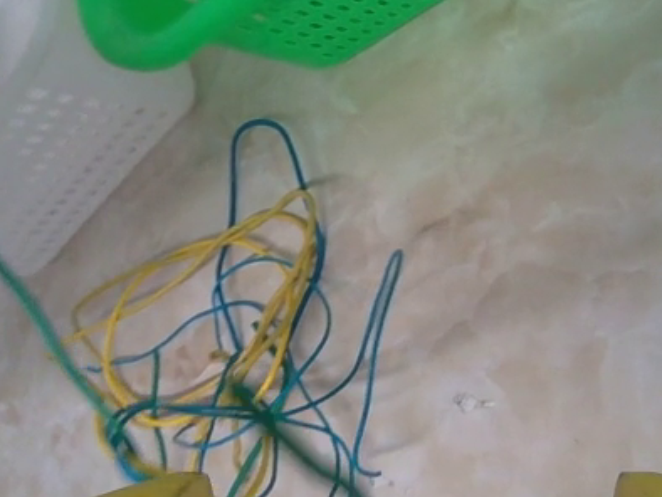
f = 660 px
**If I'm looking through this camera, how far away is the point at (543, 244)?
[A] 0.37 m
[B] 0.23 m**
B

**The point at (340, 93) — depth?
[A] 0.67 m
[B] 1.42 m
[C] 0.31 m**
C

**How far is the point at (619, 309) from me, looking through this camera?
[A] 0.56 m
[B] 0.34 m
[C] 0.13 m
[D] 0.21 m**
D

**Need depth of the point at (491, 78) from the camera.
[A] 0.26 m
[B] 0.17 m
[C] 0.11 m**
A

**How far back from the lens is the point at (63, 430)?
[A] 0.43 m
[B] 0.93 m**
A

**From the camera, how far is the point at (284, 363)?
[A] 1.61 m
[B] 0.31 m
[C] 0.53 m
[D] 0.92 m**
B

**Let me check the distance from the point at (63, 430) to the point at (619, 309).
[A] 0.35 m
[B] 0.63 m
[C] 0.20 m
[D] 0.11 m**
A

